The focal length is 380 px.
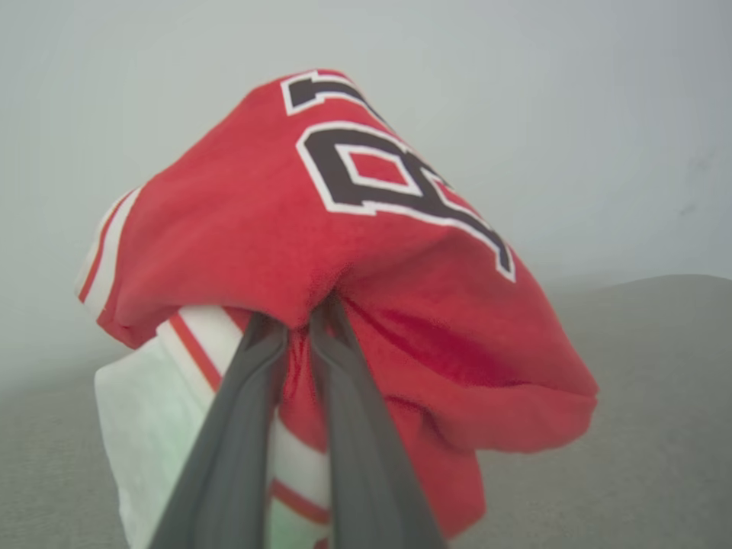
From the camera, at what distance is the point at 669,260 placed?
73.7 cm

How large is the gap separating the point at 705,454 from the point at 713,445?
1.6 centimetres

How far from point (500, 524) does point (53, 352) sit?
567mm

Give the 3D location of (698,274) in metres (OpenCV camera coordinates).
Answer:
(0.639, 0.000, 0.783)

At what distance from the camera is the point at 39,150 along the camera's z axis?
349mm

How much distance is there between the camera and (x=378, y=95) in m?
0.435

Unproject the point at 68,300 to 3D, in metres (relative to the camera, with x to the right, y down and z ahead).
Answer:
(-0.386, 0.035, 0.435)

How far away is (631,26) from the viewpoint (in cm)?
48.9

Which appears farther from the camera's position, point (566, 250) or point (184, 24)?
point (566, 250)

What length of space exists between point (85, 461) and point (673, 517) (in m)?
0.450

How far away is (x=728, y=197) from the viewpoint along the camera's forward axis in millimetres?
702

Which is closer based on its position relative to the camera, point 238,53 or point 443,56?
point 238,53

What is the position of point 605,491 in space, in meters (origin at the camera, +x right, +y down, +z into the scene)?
(0.177, 0.161, 0.297)

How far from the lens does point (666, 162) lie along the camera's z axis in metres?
0.618

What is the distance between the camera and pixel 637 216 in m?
0.655

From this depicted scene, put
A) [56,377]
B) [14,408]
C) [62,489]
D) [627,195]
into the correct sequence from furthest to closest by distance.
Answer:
[627,195] → [56,377] → [14,408] → [62,489]

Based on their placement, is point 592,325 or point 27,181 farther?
point 592,325

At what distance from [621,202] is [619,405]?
0.386 metres

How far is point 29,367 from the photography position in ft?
1.529

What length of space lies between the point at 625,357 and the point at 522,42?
379 millimetres

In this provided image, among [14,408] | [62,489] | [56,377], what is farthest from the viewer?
[56,377]

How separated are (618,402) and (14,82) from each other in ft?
2.182

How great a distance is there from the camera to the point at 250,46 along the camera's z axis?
0.370m
